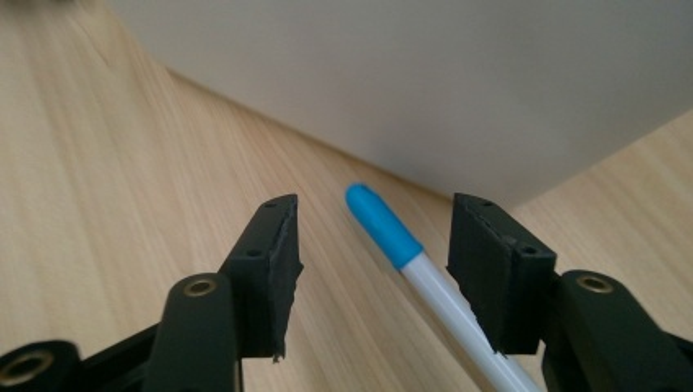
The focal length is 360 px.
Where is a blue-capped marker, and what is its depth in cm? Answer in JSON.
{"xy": [402, 249], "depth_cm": 16.7}
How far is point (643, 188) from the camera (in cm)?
19.9
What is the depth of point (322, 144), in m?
0.201
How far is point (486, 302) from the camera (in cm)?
8.3
